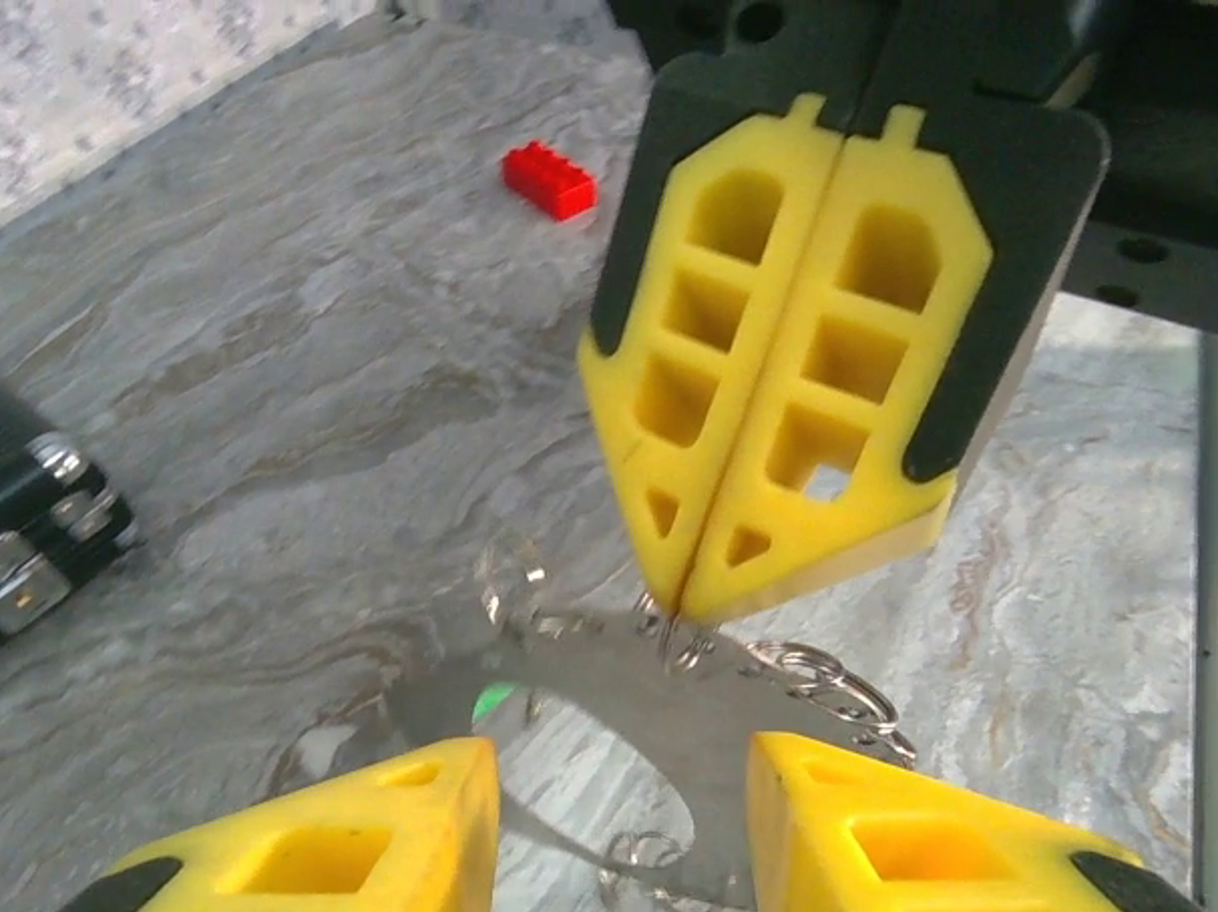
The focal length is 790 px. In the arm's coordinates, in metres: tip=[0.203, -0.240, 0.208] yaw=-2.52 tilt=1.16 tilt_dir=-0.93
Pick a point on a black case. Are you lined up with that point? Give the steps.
Black case: pixel (41, 521)
Going straight down, the gripper lands: below the picture
Error right in the picture ≈ -0.232 m
Error up in the picture ≈ 0.152 m
Picture right, in the arm's axes = (cos(yaw), sin(yaw)) = (cos(-2.52), sin(-2.52)) = (-0.813, -0.582)
Picture up, in the arm's axes = (-sin(yaw), cos(yaw)) = (0.582, -0.813)
Move = error right * picture right + error up * picture up = -0.232 * (-0.813, -0.582) + 0.152 * (0.582, -0.813) = (0.277, 0.011) m
Target = tip + move = (0.203, -0.240) + (0.277, 0.011) = (0.480, -0.229) m
Distance to move = sqrt(0.277^2 + 0.011^2) = 0.277 m
Lined up (within 0.02 m)? 0.277 >= 0.02, so no
